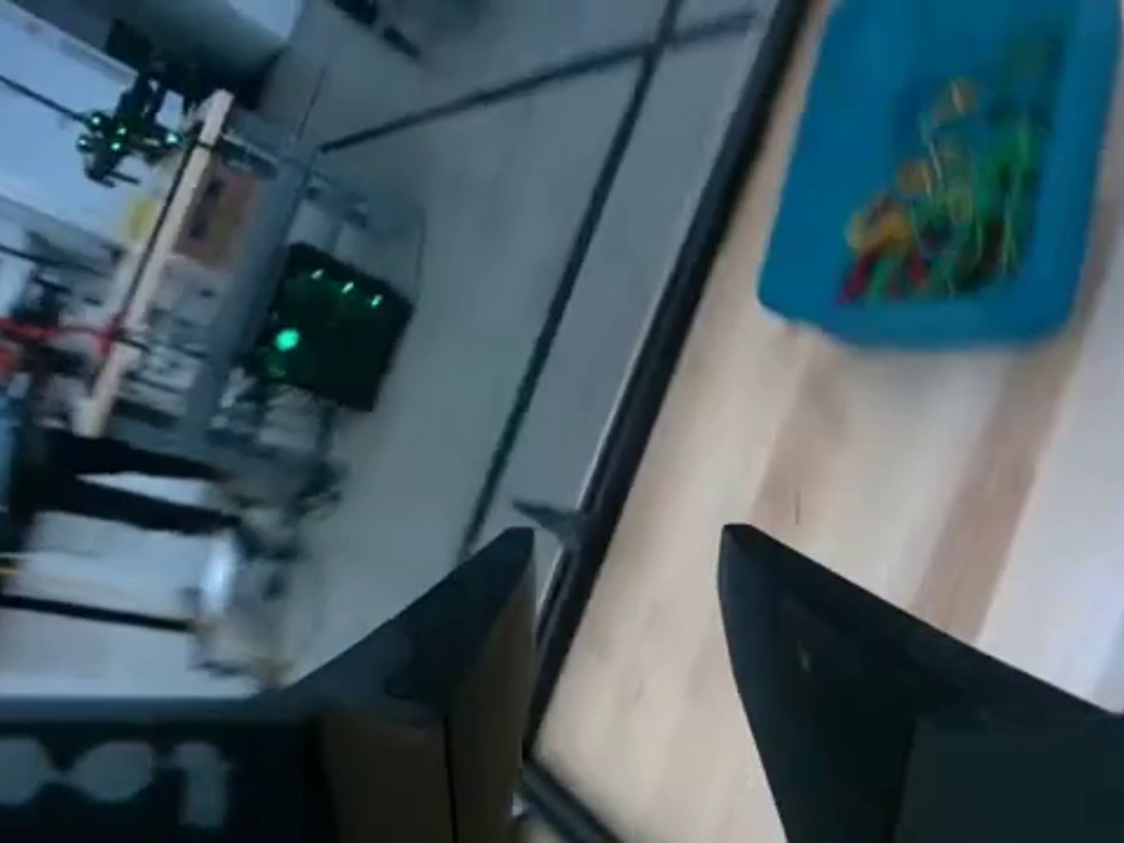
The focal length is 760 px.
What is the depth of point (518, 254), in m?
2.367
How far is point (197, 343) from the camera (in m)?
2.799
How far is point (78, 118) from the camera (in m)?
3.465
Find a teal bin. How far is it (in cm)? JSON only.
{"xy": [900, 45], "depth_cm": 39.2}
